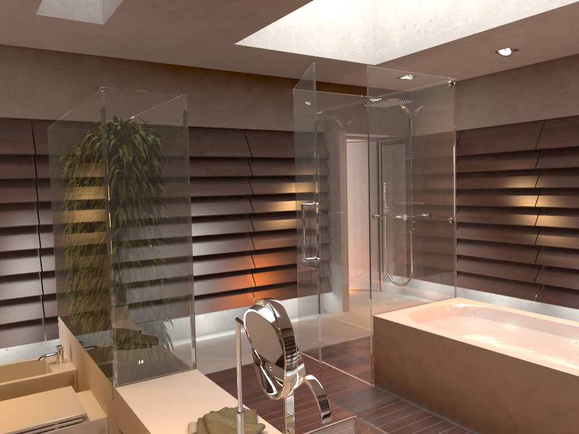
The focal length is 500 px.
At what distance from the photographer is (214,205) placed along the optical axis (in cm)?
491

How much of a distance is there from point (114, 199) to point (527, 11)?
2.98 metres

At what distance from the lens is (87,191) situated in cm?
226

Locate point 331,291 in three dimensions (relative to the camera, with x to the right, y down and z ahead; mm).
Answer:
(370, 658, 4401)

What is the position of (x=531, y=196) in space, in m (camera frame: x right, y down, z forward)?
(2.43, -0.20, 5.04)

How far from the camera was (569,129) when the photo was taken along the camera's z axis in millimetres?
4731

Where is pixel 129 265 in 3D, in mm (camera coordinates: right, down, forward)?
(-649, 196, 2036)

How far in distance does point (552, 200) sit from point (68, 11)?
14.5 ft

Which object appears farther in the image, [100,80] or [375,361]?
[100,80]

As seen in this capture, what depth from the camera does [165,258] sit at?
83.4 inches

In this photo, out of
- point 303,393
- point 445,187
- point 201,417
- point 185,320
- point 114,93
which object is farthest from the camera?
point 445,187

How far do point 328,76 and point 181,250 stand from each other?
11.2 feet

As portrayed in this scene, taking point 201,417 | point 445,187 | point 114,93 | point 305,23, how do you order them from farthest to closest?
point 305,23
point 445,187
point 114,93
point 201,417

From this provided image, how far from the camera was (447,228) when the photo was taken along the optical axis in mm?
3873

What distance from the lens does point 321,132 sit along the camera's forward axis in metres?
4.28

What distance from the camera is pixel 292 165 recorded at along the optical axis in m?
5.39

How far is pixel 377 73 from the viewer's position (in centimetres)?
342

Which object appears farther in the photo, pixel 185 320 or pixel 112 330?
pixel 185 320

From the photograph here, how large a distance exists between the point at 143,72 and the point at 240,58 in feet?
3.04

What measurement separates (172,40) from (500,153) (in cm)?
358

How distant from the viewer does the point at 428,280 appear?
12.4 feet

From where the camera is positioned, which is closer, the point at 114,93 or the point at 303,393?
the point at 114,93

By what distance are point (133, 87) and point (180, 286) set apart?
2.88 m
